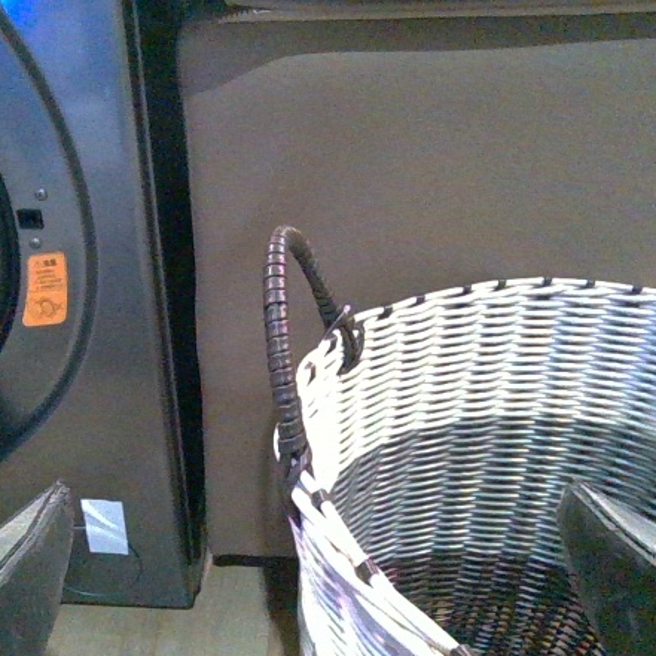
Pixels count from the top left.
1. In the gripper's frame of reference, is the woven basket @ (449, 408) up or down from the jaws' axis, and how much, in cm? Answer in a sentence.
Move 20.5 cm down.
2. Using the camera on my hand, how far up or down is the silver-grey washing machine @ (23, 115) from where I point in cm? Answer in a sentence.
You need 1.6 cm up.
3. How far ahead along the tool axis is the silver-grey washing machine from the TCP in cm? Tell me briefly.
Estimated 35.6 cm.
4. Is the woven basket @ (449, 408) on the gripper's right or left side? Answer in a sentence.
I'd say right.
